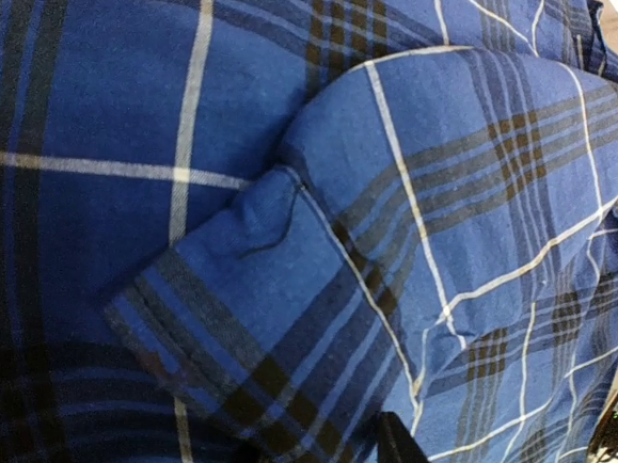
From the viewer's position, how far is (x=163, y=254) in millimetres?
81

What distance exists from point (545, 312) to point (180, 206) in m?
0.23

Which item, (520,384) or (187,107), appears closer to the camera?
(187,107)

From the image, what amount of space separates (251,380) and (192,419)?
0.03m

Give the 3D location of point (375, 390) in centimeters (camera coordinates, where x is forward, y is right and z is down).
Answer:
(9.7, 1.9, 4.7)

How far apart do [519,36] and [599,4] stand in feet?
0.69

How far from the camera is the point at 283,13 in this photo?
0.10 meters

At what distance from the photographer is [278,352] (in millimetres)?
84

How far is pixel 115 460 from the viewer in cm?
7.7

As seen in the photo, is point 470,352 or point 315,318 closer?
point 315,318

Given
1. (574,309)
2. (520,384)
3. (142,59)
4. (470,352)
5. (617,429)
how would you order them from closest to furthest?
(142,59)
(470,352)
(520,384)
(574,309)
(617,429)

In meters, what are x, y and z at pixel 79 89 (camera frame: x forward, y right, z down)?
(0.068, -0.054, -0.033)

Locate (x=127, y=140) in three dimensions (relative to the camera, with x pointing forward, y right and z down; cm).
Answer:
(7.6, -4.3, -2.2)

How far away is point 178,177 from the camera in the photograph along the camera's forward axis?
8.2 centimetres

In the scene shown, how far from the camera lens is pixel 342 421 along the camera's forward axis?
0.09m

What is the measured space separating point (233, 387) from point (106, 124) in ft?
0.23

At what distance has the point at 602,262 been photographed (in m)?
0.25

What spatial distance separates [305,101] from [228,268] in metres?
0.06

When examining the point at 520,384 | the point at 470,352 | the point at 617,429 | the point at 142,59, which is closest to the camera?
the point at 142,59

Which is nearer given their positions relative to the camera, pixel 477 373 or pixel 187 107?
pixel 187 107

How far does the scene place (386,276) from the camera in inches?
4.58

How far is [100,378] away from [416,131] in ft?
0.40

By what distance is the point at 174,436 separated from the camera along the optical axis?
86 millimetres
